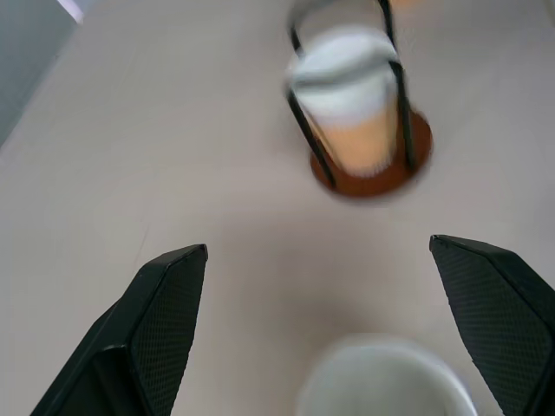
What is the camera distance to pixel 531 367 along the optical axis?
0.064m

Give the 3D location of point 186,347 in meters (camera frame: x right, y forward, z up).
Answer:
(-0.022, 0.081, -0.033)

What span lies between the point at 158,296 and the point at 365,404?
0.545 feet

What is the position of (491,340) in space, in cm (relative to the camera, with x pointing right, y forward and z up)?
(4.8, 7.6, -2.9)

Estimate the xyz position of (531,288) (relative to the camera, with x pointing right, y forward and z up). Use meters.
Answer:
(0.050, 0.066, -0.016)

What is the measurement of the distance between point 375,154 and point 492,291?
0.201m

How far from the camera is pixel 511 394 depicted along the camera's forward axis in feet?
0.227

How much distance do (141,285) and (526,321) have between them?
0.076 metres

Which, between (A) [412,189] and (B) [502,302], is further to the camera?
(A) [412,189]

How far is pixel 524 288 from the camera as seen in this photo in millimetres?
66

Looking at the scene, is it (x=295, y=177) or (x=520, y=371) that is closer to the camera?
(x=520, y=371)

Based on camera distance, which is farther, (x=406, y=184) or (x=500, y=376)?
(x=406, y=184)

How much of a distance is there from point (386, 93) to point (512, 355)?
179 millimetres

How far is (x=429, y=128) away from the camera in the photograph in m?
0.282

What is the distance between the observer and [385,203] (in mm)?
265

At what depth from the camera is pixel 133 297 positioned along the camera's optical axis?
68 mm

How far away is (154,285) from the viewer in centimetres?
7.1

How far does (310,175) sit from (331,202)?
3.4cm

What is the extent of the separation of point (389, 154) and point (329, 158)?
4.8cm

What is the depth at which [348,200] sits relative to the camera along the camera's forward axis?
0.276 metres

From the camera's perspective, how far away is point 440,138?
27.8 centimetres
